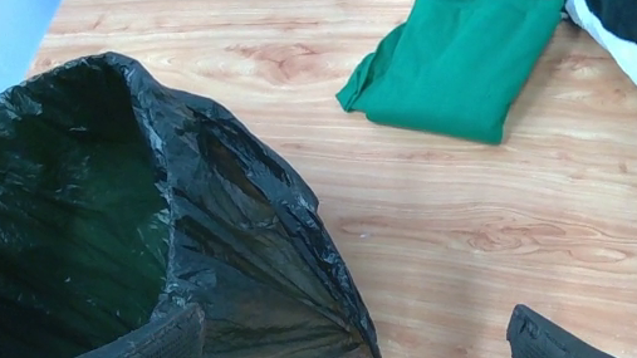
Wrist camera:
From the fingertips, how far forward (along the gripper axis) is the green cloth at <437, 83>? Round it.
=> 36 cm
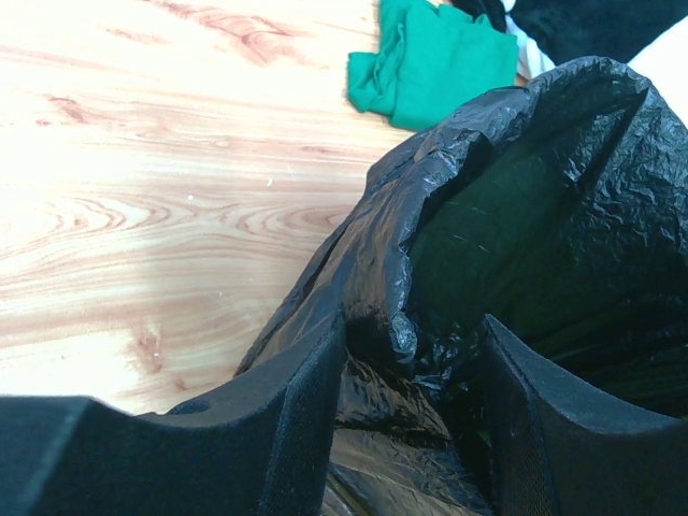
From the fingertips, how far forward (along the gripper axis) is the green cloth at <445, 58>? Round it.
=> 40 cm
